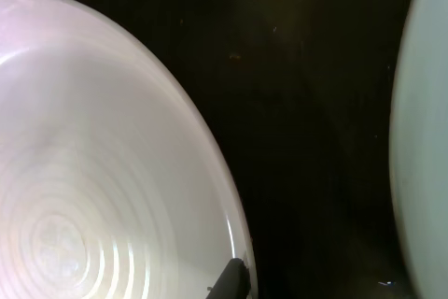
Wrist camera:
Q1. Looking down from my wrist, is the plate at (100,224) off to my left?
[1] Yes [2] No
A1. [1] Yes

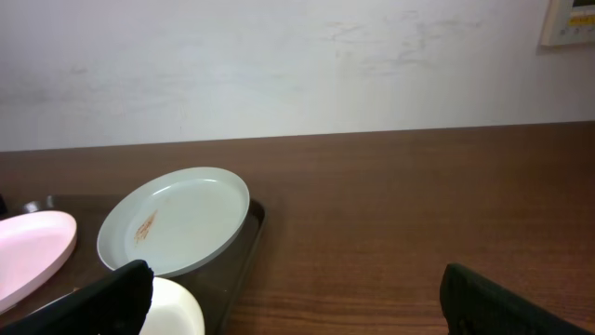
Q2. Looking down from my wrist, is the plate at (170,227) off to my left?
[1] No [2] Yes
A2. [2] Yes

